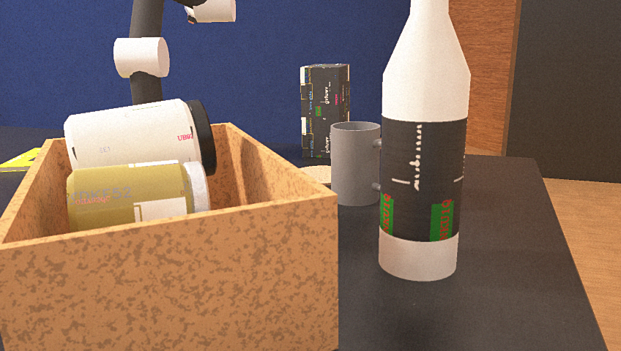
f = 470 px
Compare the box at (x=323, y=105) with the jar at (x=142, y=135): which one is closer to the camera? jar
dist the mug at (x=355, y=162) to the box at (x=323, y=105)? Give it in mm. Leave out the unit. 261
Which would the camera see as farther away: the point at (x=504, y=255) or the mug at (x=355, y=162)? mug at (x=355, y=162)
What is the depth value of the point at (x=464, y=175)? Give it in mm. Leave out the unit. 751
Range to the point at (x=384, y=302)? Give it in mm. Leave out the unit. 402
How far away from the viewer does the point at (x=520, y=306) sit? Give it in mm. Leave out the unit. 392
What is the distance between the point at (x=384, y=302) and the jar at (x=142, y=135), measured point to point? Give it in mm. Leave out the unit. 259
